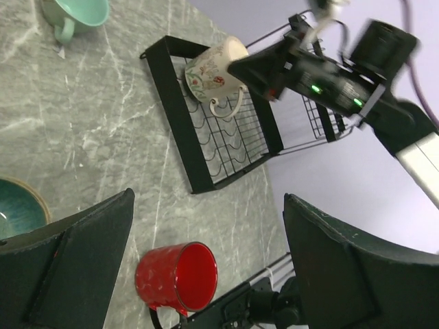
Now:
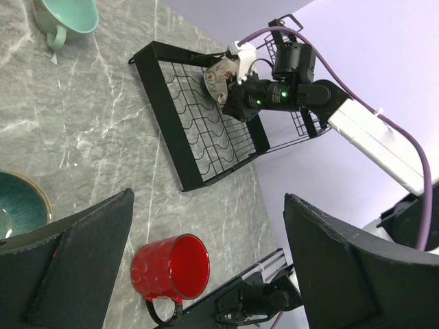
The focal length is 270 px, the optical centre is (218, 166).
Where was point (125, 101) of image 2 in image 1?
[135, 98]
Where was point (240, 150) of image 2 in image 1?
[252, 150]
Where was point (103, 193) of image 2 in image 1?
[109, 195]
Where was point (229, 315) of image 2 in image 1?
[235, 323]
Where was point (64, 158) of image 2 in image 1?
[69, 158]
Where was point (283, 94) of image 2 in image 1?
moved
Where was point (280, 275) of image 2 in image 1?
[289, 283]
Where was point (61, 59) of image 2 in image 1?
[69, 53]
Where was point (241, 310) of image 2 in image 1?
[248, 318]
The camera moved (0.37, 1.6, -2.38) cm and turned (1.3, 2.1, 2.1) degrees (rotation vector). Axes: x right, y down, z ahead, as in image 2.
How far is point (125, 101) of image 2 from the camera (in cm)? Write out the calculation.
Same point in image 1: (135, 98)
Lens distortion: small
Corrected for the turn = (135, 98) rotated by (-1.3, -2.1, -2.1) degrees = (122, 107)
Parallax in y = 107 - 101 = 6 px, too small to triangulate
Depth by eye ~ 48.5 cm
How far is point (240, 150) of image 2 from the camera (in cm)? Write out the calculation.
Same point in image 1: (252, 150)
Lens distortion: small
Corrected for the turn = (252, 150) rotated by (-1.3, -2.1, -2.1) degrees = (241, 155)
Parallax in y = 155 - 150 = 5 px, too small to triangulate
Depth by eye ~ 77.1 cm
